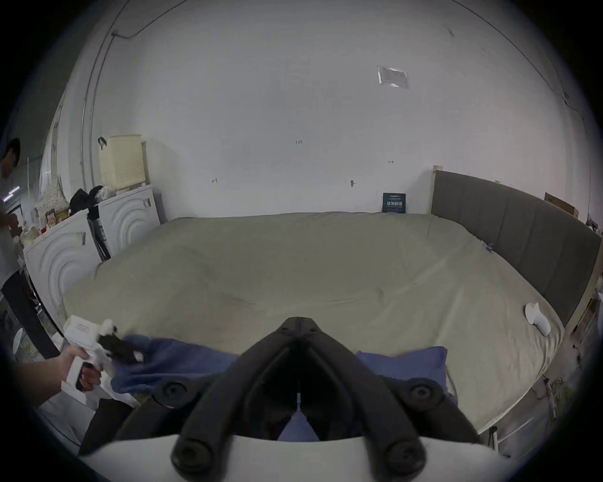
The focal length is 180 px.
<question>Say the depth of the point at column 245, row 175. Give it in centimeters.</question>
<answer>About 114.7 cm from the camera.</answer>
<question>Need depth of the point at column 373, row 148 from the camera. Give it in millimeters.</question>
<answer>Its depth is about 997 mm.</answer>
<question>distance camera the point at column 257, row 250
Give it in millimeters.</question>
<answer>Looks like 666 mm.</answer>
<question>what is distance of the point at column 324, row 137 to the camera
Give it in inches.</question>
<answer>Roughly 39.5 in from the viewpoint.</answer>
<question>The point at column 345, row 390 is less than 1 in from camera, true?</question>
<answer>no</answer>
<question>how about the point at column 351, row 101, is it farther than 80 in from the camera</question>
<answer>no</answer>
